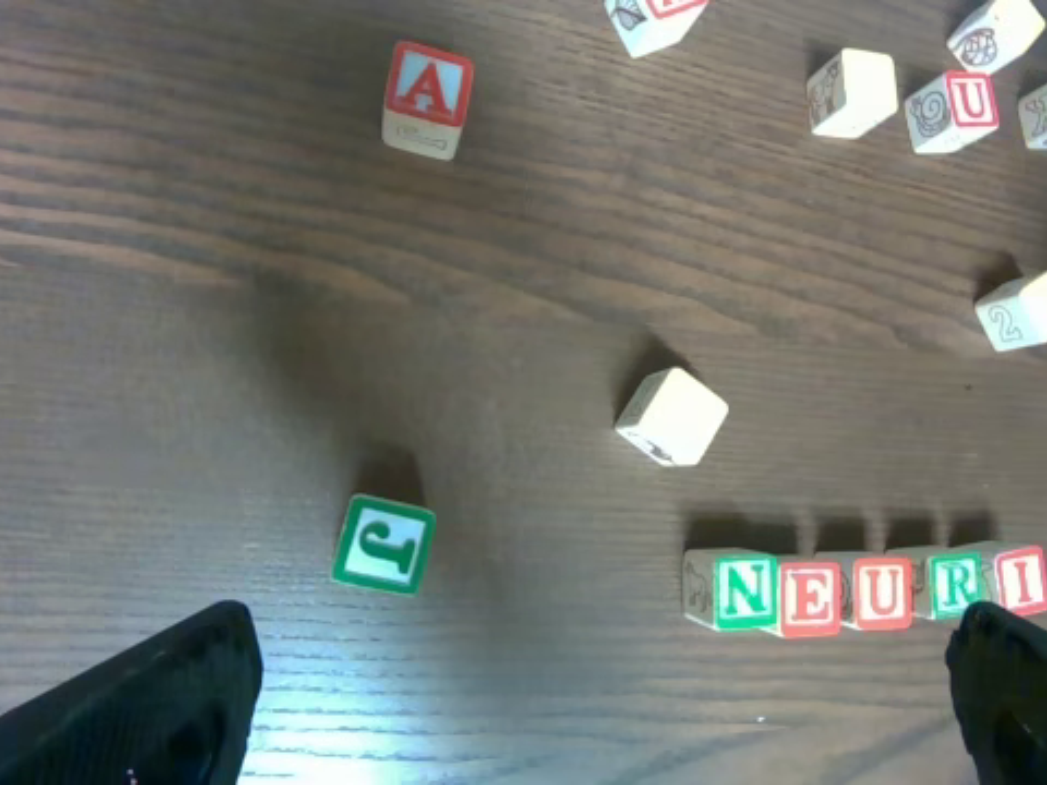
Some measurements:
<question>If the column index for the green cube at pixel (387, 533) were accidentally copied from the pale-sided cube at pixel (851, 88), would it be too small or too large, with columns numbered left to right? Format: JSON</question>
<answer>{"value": "too large"}</answer>
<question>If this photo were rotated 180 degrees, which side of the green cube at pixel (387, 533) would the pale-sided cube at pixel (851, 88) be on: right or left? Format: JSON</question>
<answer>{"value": "left"}</answer>
